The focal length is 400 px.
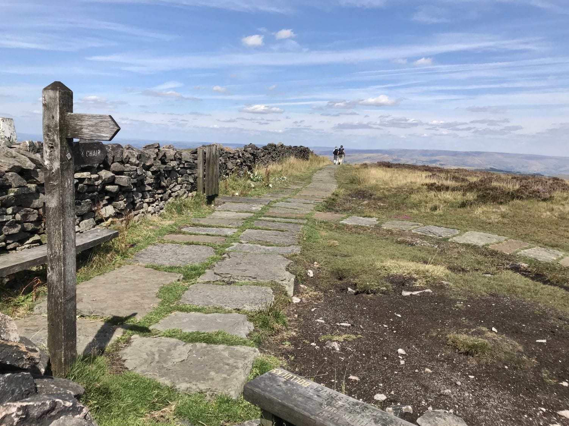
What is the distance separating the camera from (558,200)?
458 inches

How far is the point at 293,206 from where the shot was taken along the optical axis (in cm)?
1061

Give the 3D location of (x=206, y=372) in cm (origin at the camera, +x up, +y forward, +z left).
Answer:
(-117, 290, 57)

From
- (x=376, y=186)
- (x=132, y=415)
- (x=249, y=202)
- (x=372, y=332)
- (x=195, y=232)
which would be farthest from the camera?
(x=376, y=186)

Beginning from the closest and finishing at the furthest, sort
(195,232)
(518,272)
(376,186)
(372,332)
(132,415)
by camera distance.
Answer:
1. (132,415)
2. (372,332)
3. (518,272)
4. (195,232)
5. (376,186)

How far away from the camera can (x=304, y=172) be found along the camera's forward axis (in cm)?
2058

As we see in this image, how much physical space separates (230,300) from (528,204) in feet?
33.4

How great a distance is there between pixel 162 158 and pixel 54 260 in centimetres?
638

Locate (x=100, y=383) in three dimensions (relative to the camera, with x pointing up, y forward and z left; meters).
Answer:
(-1.12, 2.59, 1.20)

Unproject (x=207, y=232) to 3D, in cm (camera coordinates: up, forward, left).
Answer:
(-35, 731, 142)

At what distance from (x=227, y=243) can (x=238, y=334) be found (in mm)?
3115

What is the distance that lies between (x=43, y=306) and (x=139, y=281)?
41.8 inches

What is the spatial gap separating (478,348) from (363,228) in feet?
16.8

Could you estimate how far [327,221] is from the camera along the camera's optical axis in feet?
29.6

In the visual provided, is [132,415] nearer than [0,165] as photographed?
Yes

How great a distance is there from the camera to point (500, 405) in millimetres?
2782

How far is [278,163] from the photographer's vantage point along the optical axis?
20187 mm

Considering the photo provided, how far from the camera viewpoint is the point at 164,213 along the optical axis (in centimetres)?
809

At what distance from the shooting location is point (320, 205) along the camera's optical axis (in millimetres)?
11063

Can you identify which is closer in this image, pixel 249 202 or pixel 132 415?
pixel 132 415

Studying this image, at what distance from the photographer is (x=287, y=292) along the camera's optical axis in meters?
4.64

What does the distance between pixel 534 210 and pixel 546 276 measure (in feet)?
18.2
